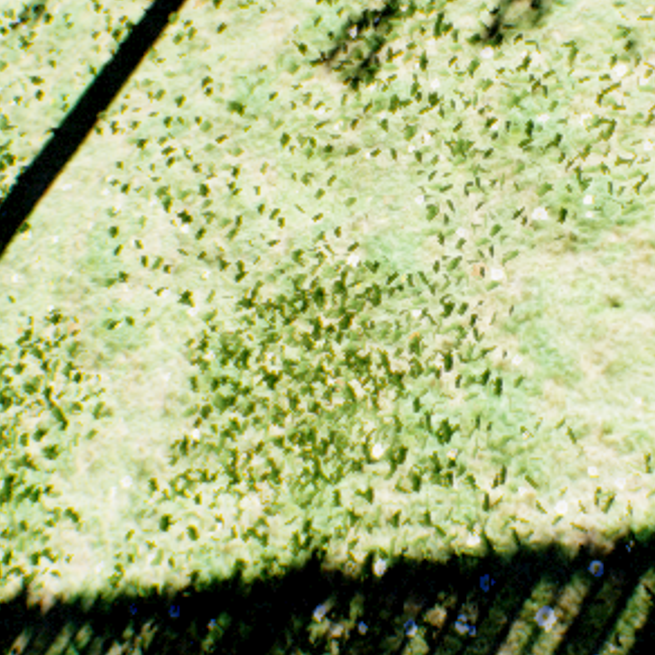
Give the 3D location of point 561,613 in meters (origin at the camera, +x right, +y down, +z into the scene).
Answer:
(1.26, 1.50, 3.80)

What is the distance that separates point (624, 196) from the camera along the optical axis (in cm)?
421

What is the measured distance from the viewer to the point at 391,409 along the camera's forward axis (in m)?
4.74

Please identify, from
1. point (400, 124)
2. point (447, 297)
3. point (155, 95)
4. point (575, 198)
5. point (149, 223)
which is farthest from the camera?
point (155, 95)

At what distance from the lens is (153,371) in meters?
6.04

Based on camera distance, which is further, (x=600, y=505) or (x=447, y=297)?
(x=447, y=297)

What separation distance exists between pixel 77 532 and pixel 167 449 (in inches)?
35.9

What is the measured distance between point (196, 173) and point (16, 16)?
14.5 ft

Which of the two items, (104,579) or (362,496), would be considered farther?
(104,579)

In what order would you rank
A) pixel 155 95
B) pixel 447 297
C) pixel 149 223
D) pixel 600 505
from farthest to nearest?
1. pixel 155 95
2. pixel 149 223
3. pixel 447 297
4. pixel 600 505

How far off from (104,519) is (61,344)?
1672 millimetres

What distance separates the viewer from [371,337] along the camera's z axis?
4.95 m

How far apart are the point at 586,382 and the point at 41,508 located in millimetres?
4286

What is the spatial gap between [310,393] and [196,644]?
167cm

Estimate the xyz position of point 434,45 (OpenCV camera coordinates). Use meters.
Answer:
(0.85, -2.24, 5.45)

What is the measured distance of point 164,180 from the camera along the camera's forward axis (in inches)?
264

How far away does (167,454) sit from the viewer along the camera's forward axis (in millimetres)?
5696

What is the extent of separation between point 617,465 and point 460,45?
330cm

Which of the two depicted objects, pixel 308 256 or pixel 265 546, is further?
pixel 308 256

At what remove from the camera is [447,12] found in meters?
5.48

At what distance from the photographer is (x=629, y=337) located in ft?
13.0

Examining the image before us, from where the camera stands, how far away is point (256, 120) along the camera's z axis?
20.5 feet

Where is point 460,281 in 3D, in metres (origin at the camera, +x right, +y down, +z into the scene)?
(0.91, -0.31, 4.71)
